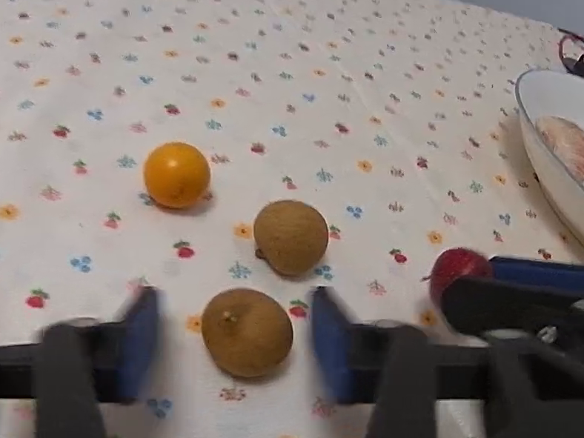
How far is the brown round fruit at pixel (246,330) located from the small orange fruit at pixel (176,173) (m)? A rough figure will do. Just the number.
0.07
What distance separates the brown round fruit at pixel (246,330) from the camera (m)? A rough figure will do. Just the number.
0.15
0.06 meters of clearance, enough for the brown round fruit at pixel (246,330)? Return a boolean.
true
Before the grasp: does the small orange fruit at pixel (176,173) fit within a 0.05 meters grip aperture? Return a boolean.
true
